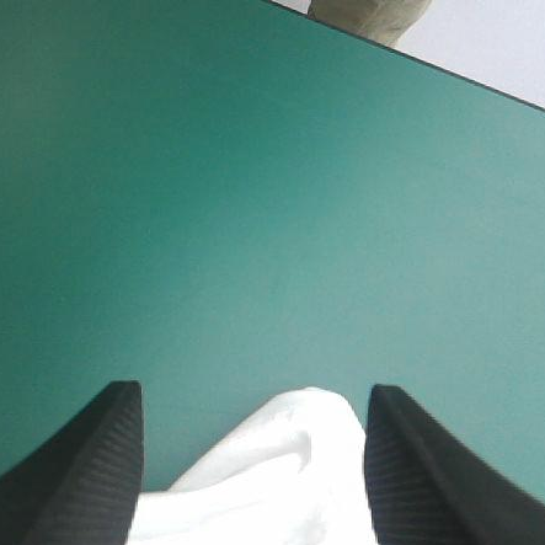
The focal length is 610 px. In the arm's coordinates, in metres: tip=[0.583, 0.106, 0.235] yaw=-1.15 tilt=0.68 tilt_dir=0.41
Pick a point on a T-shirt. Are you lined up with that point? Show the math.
T-shirt: at (273, 493)
Going straight down, the gripper lands at: (244, 447)
Offset right in the image ≈ 0.013 m
Offset up in the image ≈ -0.019 m
Image right, in the arm's axes = (cos(yaw), sin(yaw)) = (cos(-1.15), sin(-1.15)) = (0.408, -0.913)
Image up, in the arm's axes = (-sin(yaw), cos(yaw)) = (0.913, 0.408)
Move = offset right · image right + offset up · image up = 0.013 · (0.408, -0.913) + (-0.019) · (0.913, 0.408) = (-0.012, -0.020) m
Goal = tip + move = (0.583, 0.106) + (-0.012, -0.020) = (0.571, 0.086) m
Distance to move = √((-0.012)² + (-0.020)²) = 0.023 m
Lined up (within 0.02 m)? 0.023 ≥ 0.02, so no
